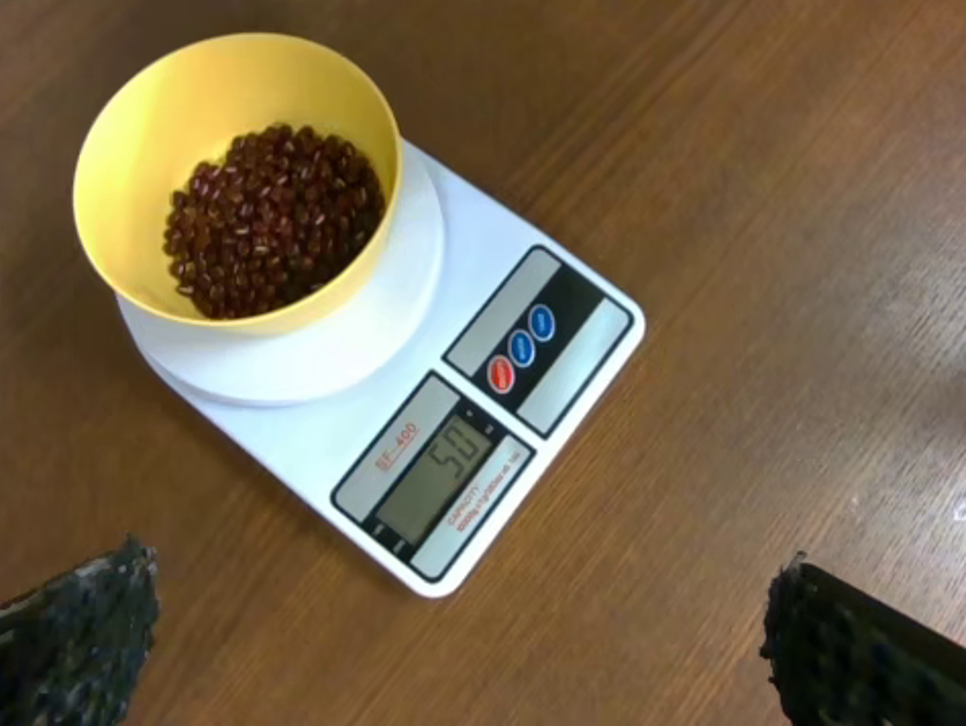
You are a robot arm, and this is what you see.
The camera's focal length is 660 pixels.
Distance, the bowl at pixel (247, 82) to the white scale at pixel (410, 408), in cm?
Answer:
Somewhere around 14.8 cm.
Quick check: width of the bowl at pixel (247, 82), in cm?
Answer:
Just about 11.6 cm.
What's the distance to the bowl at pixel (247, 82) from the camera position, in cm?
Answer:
Roughly 26.7 cm from the viewpoint.
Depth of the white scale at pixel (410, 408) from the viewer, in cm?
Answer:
Approximately 27.4 cm.
